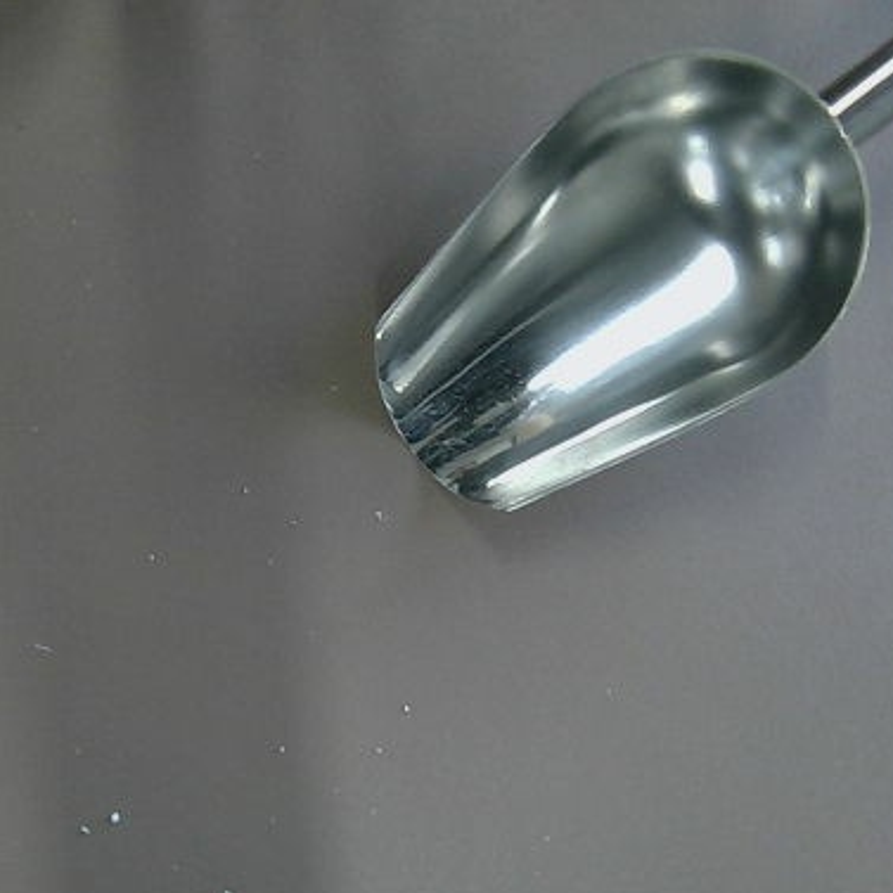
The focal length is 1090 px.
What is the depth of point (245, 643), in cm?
35.6
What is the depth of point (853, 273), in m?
0.301
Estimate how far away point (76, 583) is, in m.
0.358
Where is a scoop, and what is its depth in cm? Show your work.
Position in the image: (635, 271)
Edge pixels: (592, 91), (828, 327)
Size in the image = √((828 - 592)² + (327 - 91)²) = 334 px
Real size ≈ 9.5 cm
Distance from the camera = focal length × real size / size in the image = 1090 × 9.5 / 334 = 31.0 cm
